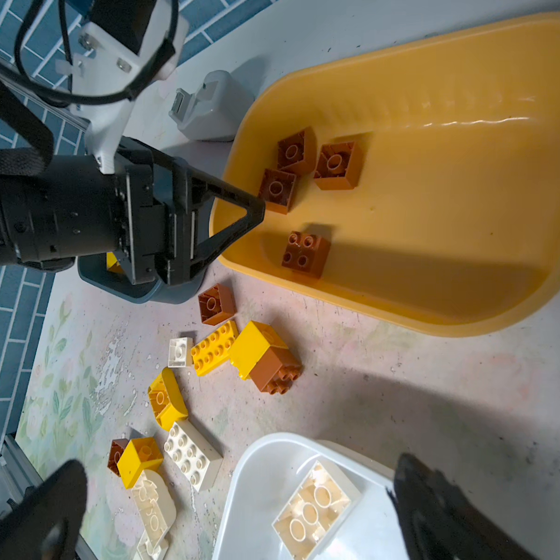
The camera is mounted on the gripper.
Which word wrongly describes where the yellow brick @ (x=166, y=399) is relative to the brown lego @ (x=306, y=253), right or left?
right
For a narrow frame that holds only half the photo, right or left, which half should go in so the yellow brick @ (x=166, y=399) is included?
left
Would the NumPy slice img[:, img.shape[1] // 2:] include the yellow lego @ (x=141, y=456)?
no
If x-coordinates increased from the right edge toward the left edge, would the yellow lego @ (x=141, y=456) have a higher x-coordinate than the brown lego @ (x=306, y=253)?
yes
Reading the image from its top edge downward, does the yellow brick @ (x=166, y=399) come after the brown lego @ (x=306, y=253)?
yes
